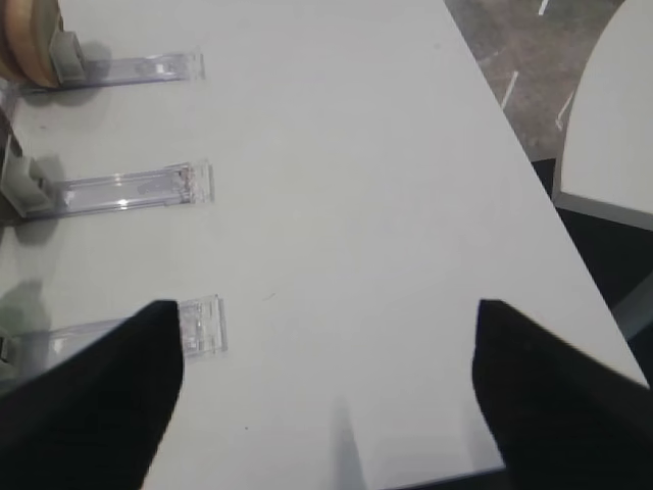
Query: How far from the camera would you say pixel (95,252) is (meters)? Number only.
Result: 0.367
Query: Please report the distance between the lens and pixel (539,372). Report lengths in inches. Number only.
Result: 3.5
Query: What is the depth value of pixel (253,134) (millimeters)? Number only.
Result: 440
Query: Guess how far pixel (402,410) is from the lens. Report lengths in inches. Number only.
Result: 12.3
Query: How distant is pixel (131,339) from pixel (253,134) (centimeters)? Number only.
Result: 36.1
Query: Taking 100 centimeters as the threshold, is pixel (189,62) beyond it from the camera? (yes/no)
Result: No
